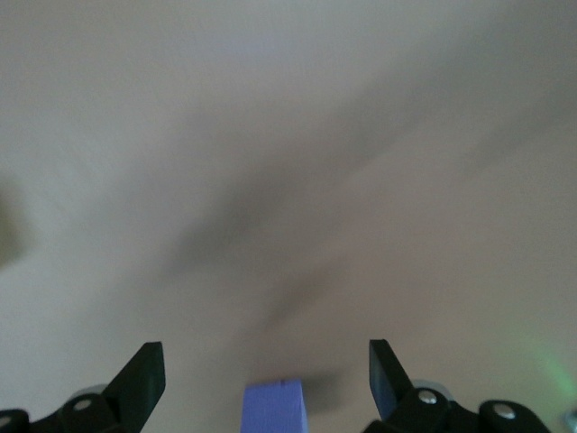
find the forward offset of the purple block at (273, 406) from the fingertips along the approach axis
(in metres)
0.158
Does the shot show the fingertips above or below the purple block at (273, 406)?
above
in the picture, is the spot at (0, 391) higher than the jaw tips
no
